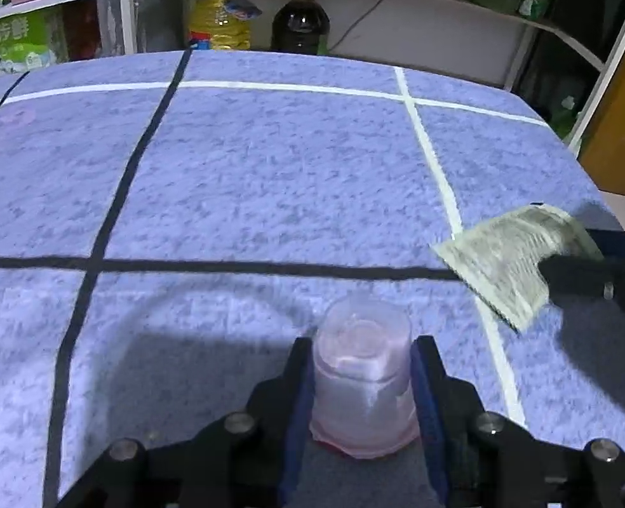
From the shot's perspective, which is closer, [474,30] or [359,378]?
[359,378]

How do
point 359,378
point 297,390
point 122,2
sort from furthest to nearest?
1. point 122,2
2. point 359,378
3. point 297,390

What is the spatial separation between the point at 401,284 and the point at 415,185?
2.64 inches

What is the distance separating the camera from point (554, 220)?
7.21 inches

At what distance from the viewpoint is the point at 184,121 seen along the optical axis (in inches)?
8.61

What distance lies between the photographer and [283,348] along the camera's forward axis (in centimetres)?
13.7

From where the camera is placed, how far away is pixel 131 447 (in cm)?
6.9

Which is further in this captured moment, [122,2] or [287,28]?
[287,28]

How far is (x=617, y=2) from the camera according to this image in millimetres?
660

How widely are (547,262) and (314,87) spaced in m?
0.192

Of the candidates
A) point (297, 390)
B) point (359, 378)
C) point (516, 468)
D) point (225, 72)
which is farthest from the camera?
point (225, 72)

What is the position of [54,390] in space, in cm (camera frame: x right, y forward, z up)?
(-9.6, 11.4, -4.9)

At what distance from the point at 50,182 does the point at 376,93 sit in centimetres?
22.3

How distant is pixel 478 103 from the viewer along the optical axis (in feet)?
0.908

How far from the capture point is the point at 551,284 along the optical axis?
15.7cm

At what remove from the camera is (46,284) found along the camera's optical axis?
14.0 cm

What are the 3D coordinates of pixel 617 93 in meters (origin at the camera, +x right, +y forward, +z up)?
(0.762, 0.703, 0.415)

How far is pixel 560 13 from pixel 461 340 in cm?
112.3

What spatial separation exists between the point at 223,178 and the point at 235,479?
0.152m

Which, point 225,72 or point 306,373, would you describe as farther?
point 225,72

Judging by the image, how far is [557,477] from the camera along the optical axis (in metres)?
0.057

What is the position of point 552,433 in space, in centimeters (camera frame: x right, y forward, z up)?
(9.0, 11.8, -7.1)

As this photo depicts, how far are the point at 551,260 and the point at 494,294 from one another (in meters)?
0.034
